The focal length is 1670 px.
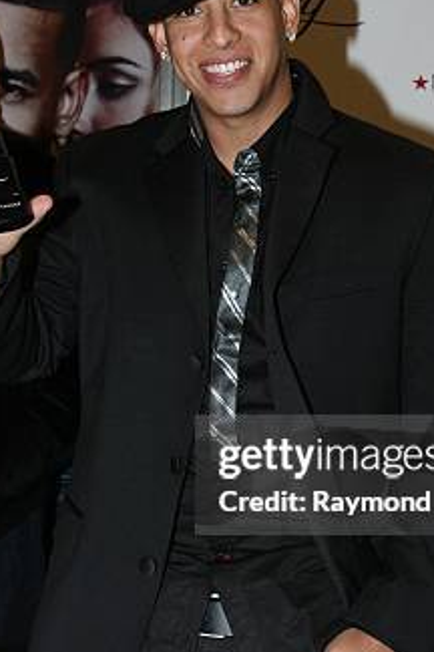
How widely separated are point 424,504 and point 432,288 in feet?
0.96

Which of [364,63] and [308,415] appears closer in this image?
[308,415]

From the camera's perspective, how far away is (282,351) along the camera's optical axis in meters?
2.18

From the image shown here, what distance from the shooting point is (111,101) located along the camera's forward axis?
3.61m

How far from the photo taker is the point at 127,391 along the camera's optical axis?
7.41ft

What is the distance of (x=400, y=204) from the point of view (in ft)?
7.43

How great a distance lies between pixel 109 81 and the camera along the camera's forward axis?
3.61 metres

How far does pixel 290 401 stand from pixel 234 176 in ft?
1.13

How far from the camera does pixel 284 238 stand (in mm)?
2240

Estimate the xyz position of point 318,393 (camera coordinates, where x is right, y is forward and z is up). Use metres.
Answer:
(0.13, 2.21, -0.09)

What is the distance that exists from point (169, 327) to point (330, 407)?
0.80ft

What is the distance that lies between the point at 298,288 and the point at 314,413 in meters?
0.17

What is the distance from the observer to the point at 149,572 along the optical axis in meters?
2.16

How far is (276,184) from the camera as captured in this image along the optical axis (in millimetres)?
2281

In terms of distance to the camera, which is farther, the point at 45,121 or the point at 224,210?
the point at 45,121

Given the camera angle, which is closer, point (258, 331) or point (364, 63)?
point (258, 331)

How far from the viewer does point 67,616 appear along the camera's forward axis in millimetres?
2236

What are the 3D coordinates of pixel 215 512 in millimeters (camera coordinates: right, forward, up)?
(-1, 2166, -239)

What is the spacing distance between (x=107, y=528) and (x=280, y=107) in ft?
2.06

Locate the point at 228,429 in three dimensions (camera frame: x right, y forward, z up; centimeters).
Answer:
(1, 220, -14)

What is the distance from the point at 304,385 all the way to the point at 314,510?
0.16m
